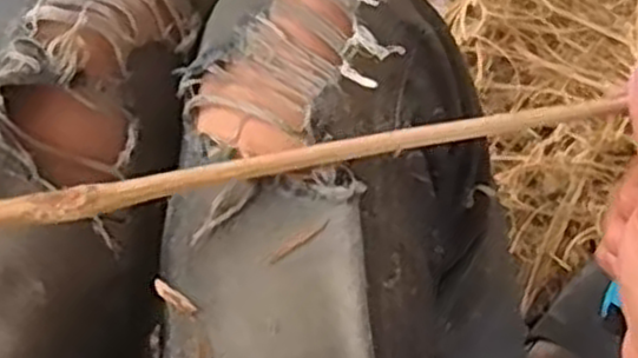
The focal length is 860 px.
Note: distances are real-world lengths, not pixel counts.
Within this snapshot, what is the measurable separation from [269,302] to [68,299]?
0.099 metres

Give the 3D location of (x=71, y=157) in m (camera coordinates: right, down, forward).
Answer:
(-0.109, -0.011, 0.392)

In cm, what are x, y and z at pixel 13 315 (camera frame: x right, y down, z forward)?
(-13.1, 5.7, 39.0)

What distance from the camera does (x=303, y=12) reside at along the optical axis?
37.1 centimetres

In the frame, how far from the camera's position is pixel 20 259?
1.274ft

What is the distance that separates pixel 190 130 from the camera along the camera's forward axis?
39.2 centimetres

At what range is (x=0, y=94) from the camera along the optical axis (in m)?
0.376

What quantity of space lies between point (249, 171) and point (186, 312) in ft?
0.234

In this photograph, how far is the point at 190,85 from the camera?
386 mm

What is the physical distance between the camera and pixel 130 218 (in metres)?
0.410

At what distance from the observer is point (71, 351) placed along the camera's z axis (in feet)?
1.355

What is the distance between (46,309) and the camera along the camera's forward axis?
0.396 m

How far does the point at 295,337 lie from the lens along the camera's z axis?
35.9 cm

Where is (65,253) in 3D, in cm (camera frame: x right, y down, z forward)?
(-11.1, 3.2, 39.6)
